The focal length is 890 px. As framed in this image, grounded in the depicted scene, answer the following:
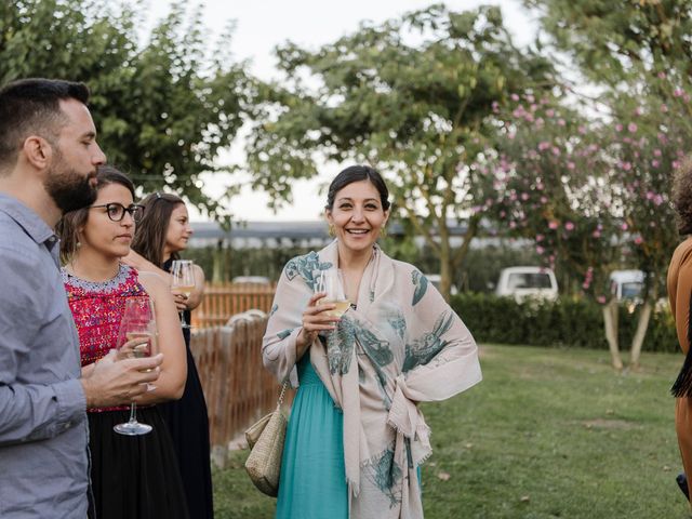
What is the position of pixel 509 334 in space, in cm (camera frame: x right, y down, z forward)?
(406, 186, 2212)

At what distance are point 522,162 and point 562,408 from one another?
609 cm

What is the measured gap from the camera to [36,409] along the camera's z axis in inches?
82.8

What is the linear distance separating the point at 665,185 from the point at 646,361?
4.63m

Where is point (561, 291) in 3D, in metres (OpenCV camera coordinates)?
(5.71, 0.84, 23.61)

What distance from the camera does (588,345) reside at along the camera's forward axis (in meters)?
21.2

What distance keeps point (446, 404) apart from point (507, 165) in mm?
6301

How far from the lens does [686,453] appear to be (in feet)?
13.1

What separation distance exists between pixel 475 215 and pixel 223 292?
6.34m

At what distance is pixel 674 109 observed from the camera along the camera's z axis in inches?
541

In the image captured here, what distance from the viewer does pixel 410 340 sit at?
4.00 m

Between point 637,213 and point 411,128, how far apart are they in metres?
7.02

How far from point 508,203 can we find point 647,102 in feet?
11.3

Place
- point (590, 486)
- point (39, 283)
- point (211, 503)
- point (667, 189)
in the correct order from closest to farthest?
point (39, 283) < point (211, 503) < point (590, 486) < point (667, 189)

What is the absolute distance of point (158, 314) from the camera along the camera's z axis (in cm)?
317

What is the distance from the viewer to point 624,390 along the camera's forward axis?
43.9ft

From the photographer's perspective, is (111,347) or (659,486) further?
(659,486)

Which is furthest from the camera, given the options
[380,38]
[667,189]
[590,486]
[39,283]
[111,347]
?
[380,38]

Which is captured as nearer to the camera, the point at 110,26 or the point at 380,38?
the point at 110,26

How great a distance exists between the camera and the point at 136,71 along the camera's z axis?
10.6 metres

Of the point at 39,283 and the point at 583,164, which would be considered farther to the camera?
the point at 583,164

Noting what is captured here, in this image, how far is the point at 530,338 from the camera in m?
21.9

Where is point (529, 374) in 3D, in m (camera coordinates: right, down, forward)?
(3.21, 2.02, 15.63)
